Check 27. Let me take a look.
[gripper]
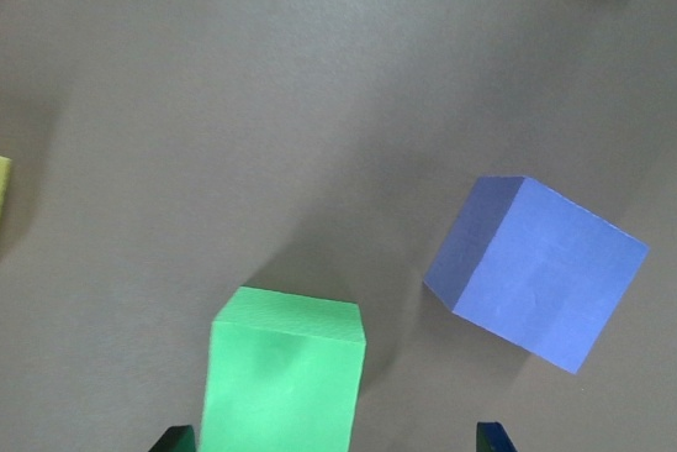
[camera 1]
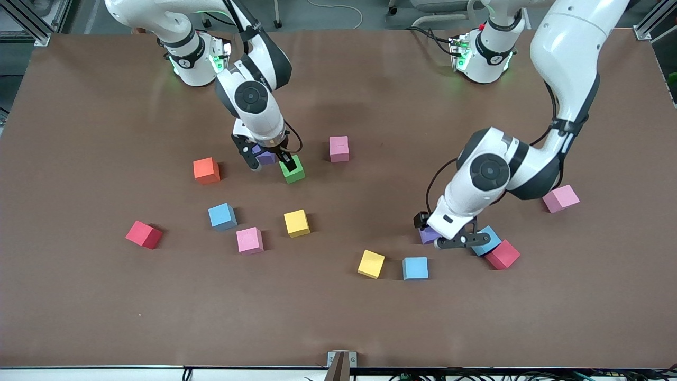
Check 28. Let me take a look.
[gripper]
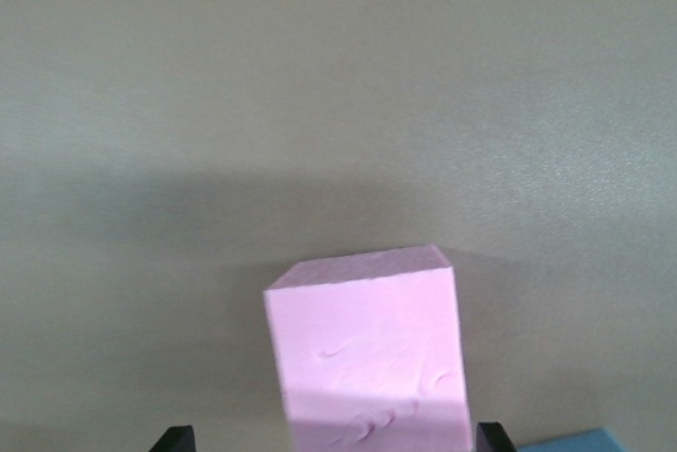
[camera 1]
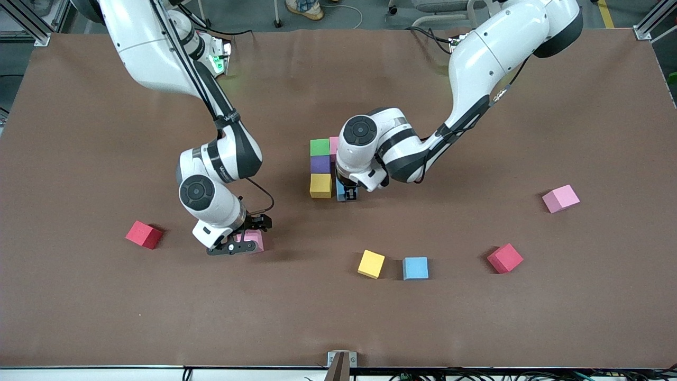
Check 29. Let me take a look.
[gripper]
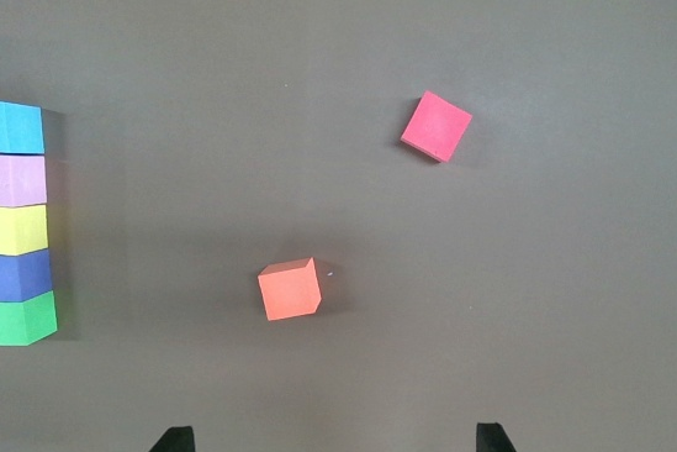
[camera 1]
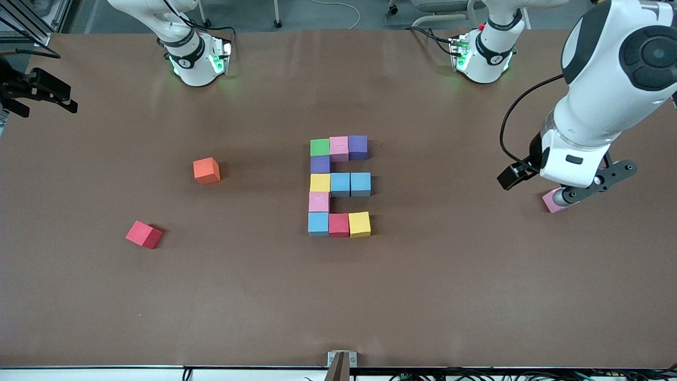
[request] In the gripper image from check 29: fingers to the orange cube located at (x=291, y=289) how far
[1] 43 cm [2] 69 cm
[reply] 1
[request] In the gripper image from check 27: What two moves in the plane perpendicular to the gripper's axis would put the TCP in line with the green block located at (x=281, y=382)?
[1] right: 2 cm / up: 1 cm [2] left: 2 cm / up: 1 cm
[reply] 2
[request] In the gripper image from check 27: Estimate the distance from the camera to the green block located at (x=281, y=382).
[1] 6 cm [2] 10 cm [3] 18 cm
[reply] 3
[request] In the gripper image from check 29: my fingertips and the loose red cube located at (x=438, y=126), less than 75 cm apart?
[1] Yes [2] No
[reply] 1
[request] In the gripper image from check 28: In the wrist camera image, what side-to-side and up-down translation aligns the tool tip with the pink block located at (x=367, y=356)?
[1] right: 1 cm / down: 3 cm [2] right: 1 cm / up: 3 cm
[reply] 2
